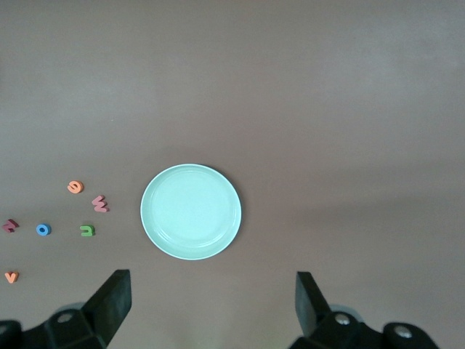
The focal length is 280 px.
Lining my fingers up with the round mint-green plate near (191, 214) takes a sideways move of 7.3 cm to the left.
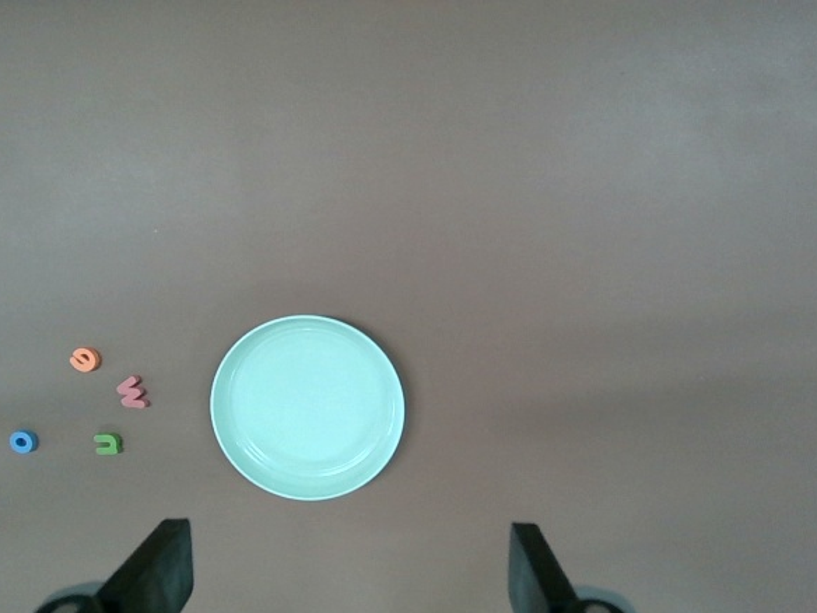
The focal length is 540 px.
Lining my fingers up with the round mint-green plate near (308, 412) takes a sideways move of 7.3 cm to the left.
